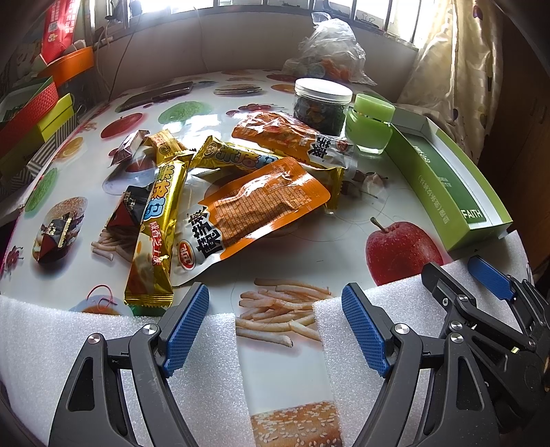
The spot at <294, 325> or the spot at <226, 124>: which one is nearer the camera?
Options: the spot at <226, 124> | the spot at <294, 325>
the spot at <294, 325>
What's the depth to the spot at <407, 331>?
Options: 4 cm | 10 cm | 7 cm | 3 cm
7 cm
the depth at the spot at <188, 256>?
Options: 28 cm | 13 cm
13 cm
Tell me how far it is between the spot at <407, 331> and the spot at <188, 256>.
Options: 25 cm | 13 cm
13 cm
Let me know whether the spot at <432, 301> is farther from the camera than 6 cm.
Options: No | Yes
Yes
